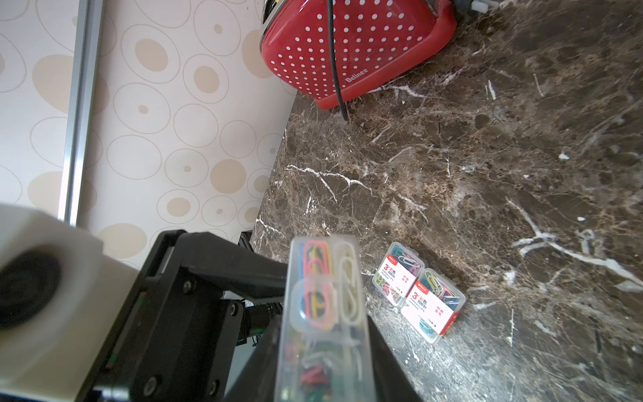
**How close are the fingertips to the case seen at (x=320, y=297), distance-wise?**
About 1.4 in

**Would you say the red toaster is left or right of the gripper?**
Right

**What vertical jog, in the gripper's own frame, puts the fingertips in line with the red toaster?**
5.4 in up

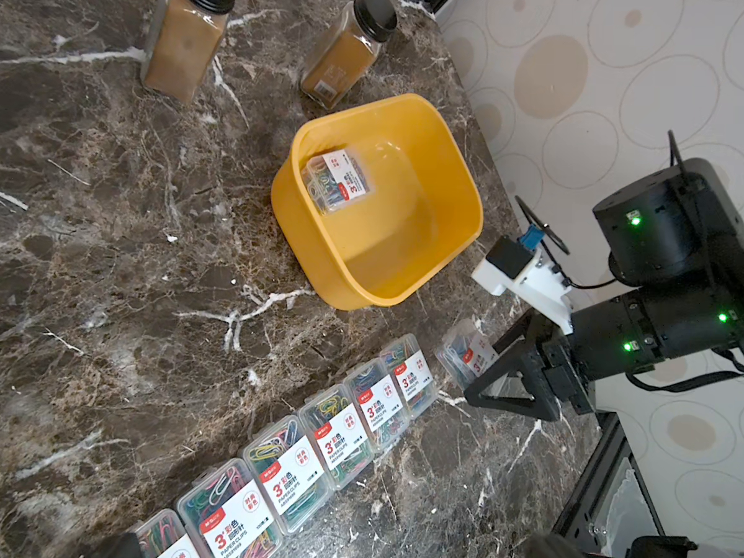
**How close are the fingertips to the yellow box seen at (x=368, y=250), distance-wise?**
About 14.7 in

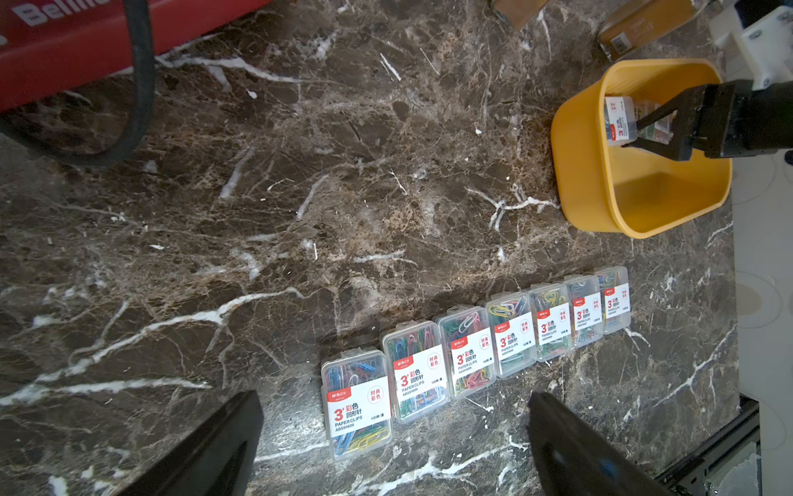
**How close are the fingertips to the yellow box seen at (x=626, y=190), distance-wise?**
About 16.9 in

